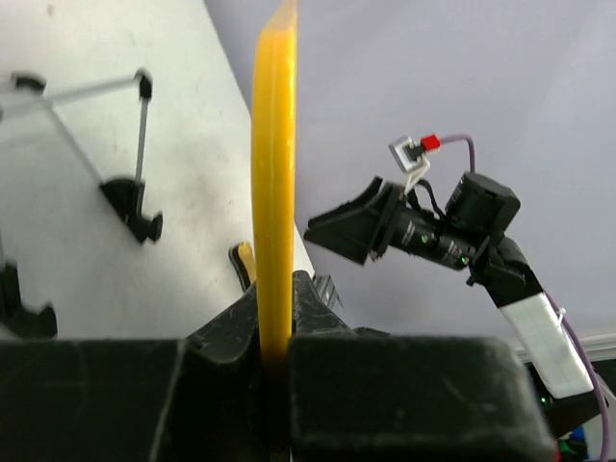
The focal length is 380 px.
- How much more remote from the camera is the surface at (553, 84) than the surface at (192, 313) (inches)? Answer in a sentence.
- The depth of the surface at (553, 84) exceeds that of the surface at (192, 313) by 8.5 inches.
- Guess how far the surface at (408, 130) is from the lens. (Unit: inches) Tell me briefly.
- The depth at the surface at (408, 130) is 28.9 inches.
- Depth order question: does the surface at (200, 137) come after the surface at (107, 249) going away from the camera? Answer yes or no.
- yes
